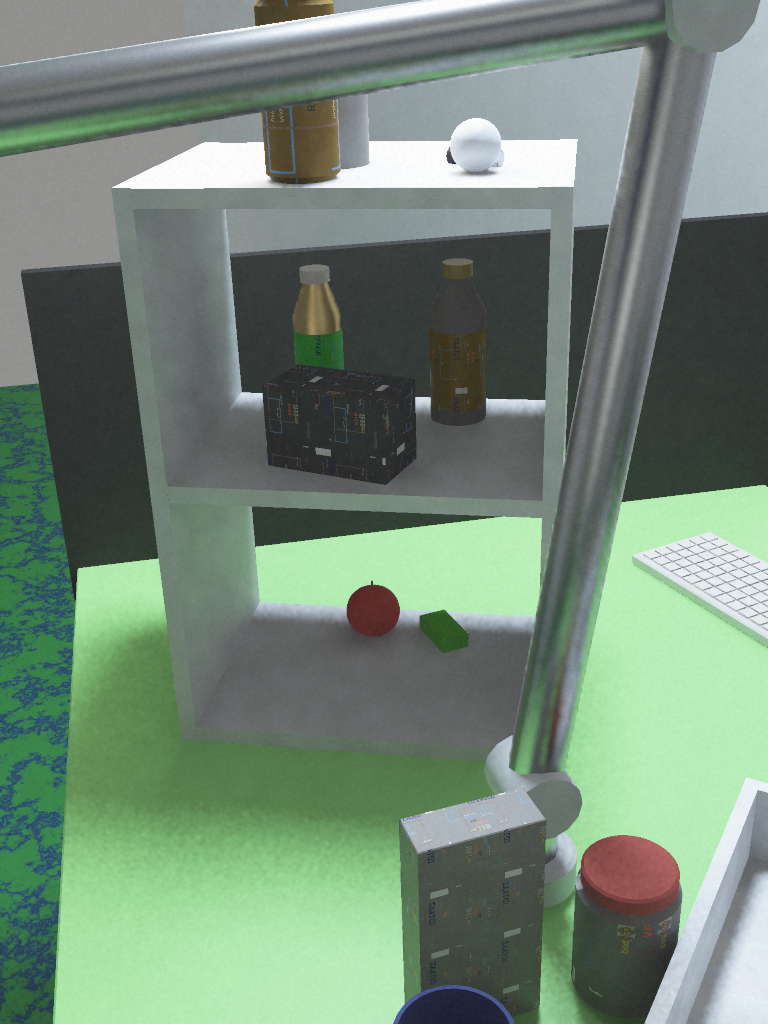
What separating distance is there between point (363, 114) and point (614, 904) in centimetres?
67.1

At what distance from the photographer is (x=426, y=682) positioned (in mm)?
1247

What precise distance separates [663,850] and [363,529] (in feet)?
2.68

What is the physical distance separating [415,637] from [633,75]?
2.61 meters

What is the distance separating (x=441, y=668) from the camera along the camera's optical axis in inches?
50.01

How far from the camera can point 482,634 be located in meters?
1.33

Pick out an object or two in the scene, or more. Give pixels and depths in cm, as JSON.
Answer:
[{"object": "box", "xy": [340, 423], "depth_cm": 105.3}, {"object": "ball", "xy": [475, 145], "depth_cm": 94.9}]

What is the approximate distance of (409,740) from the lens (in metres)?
1.16

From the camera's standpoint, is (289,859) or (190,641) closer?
(289,859)

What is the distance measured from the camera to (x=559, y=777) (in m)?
0.92

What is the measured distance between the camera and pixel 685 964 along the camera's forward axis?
81.5 cm

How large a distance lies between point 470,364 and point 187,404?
0.28 metres

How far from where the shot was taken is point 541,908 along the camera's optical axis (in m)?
0.83

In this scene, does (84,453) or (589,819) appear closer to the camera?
(589,819)

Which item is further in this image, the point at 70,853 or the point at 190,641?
the point at 190,641

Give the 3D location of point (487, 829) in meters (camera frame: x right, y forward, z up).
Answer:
(0.070, 0.792, -0.215)

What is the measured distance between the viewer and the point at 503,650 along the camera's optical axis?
51.16 inches

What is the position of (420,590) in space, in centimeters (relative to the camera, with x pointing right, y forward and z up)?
(4.6, 146.3, -9.8)
